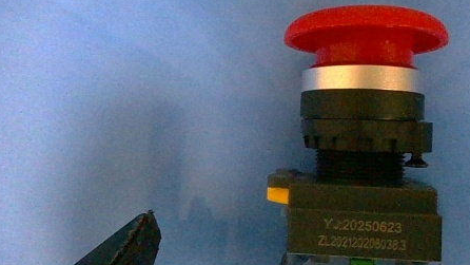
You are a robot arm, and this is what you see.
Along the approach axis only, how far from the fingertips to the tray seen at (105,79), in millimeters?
39mm
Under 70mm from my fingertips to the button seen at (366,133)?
yes
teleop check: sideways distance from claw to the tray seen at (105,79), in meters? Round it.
0.06m left
